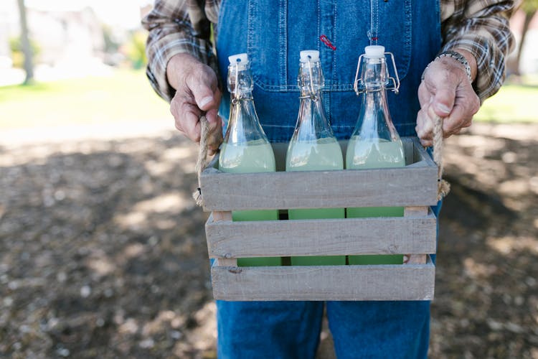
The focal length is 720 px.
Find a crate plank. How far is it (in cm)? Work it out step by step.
Position in the image: (323, 186)
Opposite edges: (202, 192), (435, 179)
Span in pixels = sqrt((435 - 202)**2 + (192 - 179)**2) = 233 px
Actual span ~ 32.1 cm
Distance = focal length * actual span / span in pixels = 720 * 32.1 / 233 = 99.2 cm
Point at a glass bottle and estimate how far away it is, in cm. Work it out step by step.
Position in the image: (374, 140)
Opposite edges: (376, 45), (376, 263)
Span in pixels = 263 - 45 = 218 px
Actual span ~ 33.3 cm
Distance = focal length * actual span / span in pixels = 720 * 33.3 / 218 = 110.0 cm
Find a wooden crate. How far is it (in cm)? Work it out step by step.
Position in the image: (323, 230)
Opposite edges: (206, 237), (435, 226)
Span in pixels = sqrt((435 - 206)**2 + (237 - 226)**2) = 229 px
Actual span ~ 32.3 cm
Distance = focal length * actual span / span in pixels = 720 * 32.3 / 229 = 101.6 cm
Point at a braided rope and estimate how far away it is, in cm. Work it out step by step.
Position in the image: (201, 158)
Opposite edges: (197, 204), (204, 116)
Span in pixels = sqrt((204 - 197)**2 + (204 - 116)**2) = 88 px
Actual span ~ 12.7 cm
Distance = focal length * actual span / span in pixels = 720 * 12.7 / 88 = 103.9 cm
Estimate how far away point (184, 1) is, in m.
1.32
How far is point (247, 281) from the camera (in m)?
1.05
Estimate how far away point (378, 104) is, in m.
1.13
